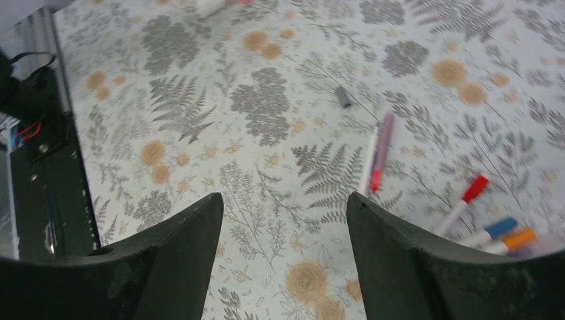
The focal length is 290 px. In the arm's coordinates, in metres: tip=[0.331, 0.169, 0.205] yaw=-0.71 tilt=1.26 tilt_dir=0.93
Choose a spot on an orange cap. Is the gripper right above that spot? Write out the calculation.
Orange cap: at (518, 239)
Spot straight below the gripper: (324, 241)
Gap right in the picture ≈ 0.192 m
Gap up in the picture ≈ -0.006 m
Picture right, in the arm's axes = (cos(yaw), sin(yaw)) = (cos(-0.71), sin(-0.71)) = (0.758, -0.652)
Picture up, in the arm's axes = (-sin(yaw), cos(yaw)) = (0.652, 0.758)
Move = gap right × picture right + gap up × picture up = 0.192 × (0.758, -0.652) + (-0.006) × (0.652, 0.758) = (0.142, -0.130) m
Goal = tip + move = (0.331, 0.169) + (0.142, -0.130) = (0.473, 0.039) m
Distance to move = √(0.142² + (-0.130)²) = 0.193 m
Lined up (within 0.02 m)? 0.193 ≥ 0.02, so no
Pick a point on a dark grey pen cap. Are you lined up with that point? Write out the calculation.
Dark grey pen cap: at (342, 95)
Spot straight below the gripper: (324, 241)
Gap right in the picture ≈ 0.035 m
Gap up in the picture ≈ 0.187 m
Picture right, in the arm's axes = (cos(yaw), sin(yaw)) = (cos(-0.71), sin(-0.71)) = (0.758, -0.652)
Picture up, in the arm's axes = (-sin(yaw), cos(yaw)) = (0.652, 0.758)
Move = gap right × picture right + gap up × picture up = 0.035 × (0.758, -0.652) + 0.187 × (0.652, 0.758) = (0.148, 0.119) m
Goal = tip + move = (0.331, 0.169) + (0.148, 0.119) = (0.479, 0.288) m
Distance to move = √(0.148² + 0.119²) = 0.190 m
Lined up (within 0.02 m)? 0.190 ≥ 0.02, so no
